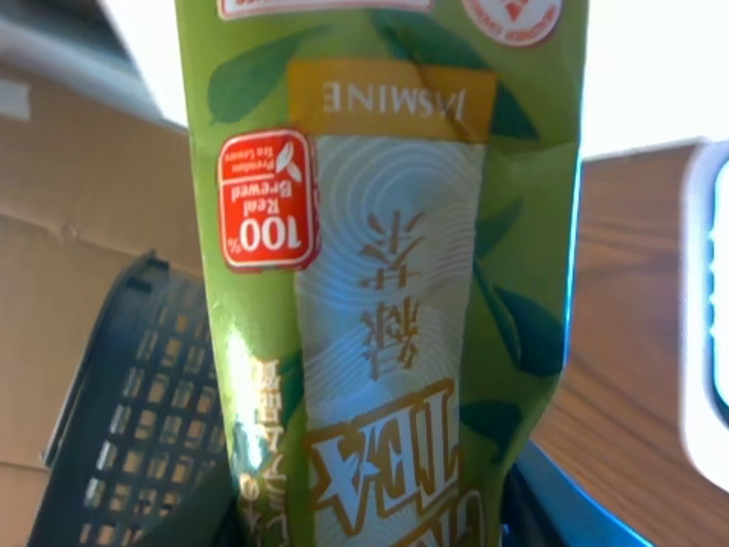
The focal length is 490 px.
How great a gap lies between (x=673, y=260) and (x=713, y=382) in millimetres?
124

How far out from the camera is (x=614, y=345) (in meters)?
0.259

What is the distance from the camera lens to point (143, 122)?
2.631ft

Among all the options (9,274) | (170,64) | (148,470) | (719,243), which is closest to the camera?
(719,243)

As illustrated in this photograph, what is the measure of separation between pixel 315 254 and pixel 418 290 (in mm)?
14

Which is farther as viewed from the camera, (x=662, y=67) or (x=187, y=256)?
(x=187, y=256)

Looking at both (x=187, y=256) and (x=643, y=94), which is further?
(x=187, y=256)

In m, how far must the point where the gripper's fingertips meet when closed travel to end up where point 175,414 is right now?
0.419

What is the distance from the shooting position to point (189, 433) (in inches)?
18.45

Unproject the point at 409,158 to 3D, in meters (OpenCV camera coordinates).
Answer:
(0.006, -0.015, 0.063)

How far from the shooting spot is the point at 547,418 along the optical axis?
11.25 inches

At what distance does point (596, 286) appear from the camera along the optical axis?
0.283 meters

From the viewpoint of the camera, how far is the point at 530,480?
0.215ft

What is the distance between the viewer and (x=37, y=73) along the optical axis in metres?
0.737

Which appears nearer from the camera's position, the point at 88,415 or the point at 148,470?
the point at 88,415

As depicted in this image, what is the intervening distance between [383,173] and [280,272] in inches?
0.70

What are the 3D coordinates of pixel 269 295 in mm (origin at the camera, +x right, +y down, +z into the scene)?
(-12, 3, 61)

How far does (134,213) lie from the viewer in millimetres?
811

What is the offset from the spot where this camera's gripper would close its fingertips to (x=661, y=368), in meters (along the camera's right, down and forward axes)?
(0.139, 0.010, 0.135)

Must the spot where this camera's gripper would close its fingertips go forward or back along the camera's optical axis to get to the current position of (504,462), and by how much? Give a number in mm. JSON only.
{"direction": "back", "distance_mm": 25}

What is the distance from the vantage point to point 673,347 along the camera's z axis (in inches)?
8.95

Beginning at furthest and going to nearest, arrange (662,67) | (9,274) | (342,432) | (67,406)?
(9,274), (67,406), (662,67), (342,432)

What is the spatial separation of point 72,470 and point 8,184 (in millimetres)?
525

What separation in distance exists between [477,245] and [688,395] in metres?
0.201

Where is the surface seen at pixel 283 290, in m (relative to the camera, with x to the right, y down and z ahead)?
(-0.010, 0.002, 0.060)

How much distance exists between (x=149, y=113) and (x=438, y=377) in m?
0.859

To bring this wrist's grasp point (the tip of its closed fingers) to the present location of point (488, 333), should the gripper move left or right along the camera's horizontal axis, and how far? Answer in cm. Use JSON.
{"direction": "right", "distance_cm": 1.7}
